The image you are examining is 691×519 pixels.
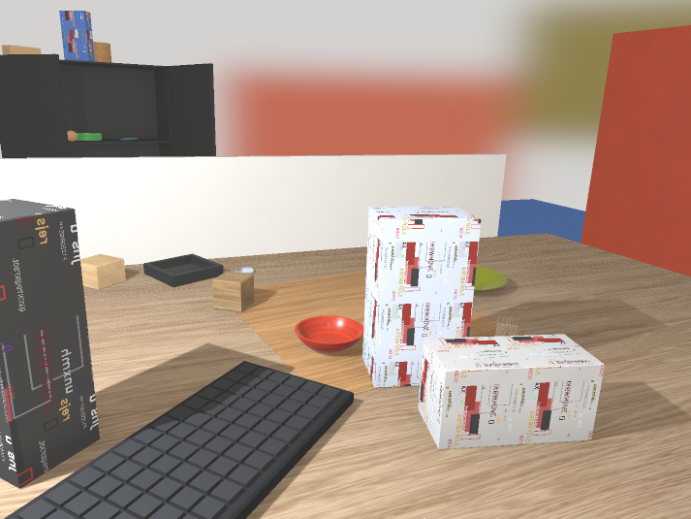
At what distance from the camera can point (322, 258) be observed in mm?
998

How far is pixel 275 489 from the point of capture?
1.288 feet

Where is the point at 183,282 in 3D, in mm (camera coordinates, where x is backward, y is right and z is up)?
(-825, -256, -37)

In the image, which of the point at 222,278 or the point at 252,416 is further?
the point at 222,278

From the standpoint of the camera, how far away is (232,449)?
409mm

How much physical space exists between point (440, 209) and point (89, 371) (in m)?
0.36

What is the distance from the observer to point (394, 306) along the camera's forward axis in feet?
1.70

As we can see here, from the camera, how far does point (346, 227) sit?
1.27 m

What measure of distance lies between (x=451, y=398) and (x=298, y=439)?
0.423 feet

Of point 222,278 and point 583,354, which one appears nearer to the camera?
point 583,354

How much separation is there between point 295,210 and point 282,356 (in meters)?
0.66

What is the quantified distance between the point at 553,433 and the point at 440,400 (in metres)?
0.11

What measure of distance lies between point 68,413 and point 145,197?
29.22 inches

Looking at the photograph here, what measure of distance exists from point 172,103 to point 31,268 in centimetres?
189.1

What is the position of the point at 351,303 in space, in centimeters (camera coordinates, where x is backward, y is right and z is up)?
(-77.2, 0.8, -6.4)

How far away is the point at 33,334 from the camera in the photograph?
1.221 feet

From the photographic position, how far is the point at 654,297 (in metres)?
0.84

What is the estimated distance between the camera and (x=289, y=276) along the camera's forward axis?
2.898ft

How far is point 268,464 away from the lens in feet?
1.30

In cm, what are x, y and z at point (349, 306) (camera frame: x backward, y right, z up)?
(-76.0, 0.5, -6.7)
